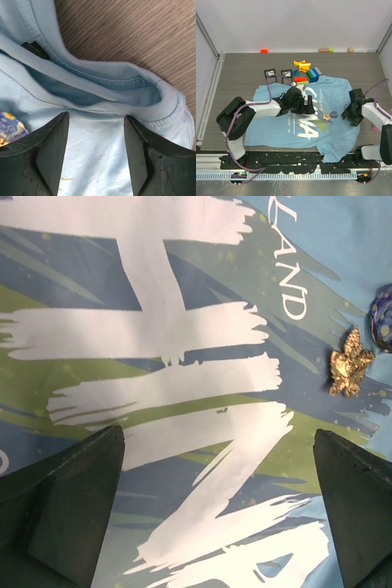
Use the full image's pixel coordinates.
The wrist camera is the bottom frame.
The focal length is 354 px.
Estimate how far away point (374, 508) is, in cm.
9.1
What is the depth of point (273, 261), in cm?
17.6
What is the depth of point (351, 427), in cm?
23.5
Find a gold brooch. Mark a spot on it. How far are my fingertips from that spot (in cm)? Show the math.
Where the fingertips would meet: at (216, 437), depth ≈ 14.9 cm
Gold brooch: at (349, 363), depth ≈ 21.6 cm
Ahead = object depth − fingertip depth = 21.6 − 14.9 = 6.7 cm
Right of the fingertips ≈ 8.1 cm
Down from the fingertips ≈ -3.6 cm
Straight-line distance = √(ahead² + right² + down²) = √(6.7² + 8.1² + (-3.6)²) = 11.1 cm
